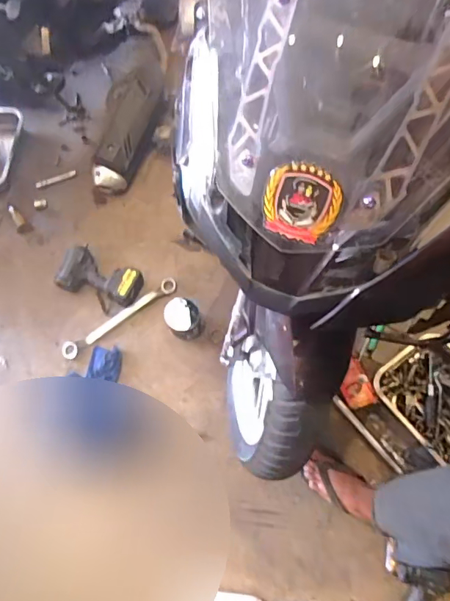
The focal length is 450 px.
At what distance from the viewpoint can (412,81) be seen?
0.426 meters

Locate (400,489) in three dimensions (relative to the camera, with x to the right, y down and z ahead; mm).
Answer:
(283, 309, 750)

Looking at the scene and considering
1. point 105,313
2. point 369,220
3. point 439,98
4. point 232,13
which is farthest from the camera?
point 105,313

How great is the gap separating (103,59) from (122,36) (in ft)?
1.058

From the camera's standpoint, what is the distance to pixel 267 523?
122.3cm

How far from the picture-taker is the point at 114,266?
1511mm

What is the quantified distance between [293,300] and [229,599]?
0.889m

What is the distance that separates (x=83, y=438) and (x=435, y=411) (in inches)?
39.97

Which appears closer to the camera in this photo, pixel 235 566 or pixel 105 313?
pixel 235 566

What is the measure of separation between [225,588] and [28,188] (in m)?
1.523

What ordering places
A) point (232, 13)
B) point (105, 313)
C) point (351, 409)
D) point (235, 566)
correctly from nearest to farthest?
point (232, 13) → point (235, 566) → point (351, 409) → point (105, 313)

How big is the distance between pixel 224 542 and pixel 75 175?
4.635 ft

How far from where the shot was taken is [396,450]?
1.309 m

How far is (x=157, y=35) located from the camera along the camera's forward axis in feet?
7.458

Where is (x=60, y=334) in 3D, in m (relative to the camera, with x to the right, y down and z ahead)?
(-0.529, 0.111, 1.421)

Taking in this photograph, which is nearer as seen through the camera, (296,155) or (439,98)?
(439,98)

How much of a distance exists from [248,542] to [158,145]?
142.1 centimetres

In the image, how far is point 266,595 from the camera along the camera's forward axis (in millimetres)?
1144

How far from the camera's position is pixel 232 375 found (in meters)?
1.247

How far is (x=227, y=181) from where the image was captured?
1.587 feet

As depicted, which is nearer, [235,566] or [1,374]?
[235,566]

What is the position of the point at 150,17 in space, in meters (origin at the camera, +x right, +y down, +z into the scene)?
(-0.379, -1.405, 2.286)

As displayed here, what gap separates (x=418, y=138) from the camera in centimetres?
42.2
